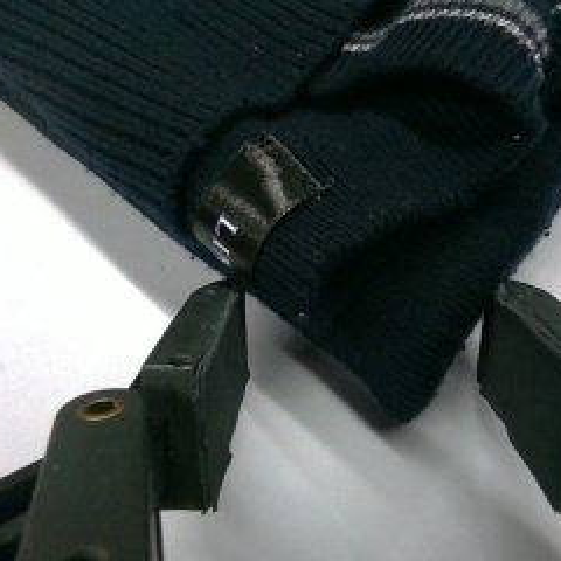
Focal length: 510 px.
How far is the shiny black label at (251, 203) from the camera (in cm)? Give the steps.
True size ≈ 2.2 cm
Opposite edges: (212, 249), (293, 155)
Apparent size = √((293 − 212)² + (249 − 155)²) = 124 px
Distance = focal length × true size ÷ apparent size = 510 × 2.2 ÷ 124 = 9.0 cm
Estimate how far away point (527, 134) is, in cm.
8.9
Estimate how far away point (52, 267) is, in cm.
12.4
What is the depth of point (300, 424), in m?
0.106
